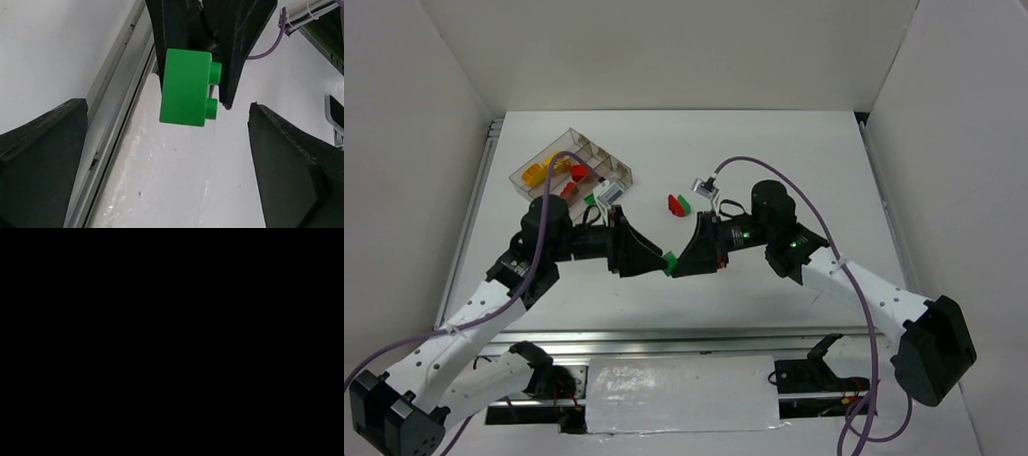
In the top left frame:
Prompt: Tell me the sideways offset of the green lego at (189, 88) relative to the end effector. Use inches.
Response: Right by 0.4 in

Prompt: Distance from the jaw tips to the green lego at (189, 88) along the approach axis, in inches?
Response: 0.3 in

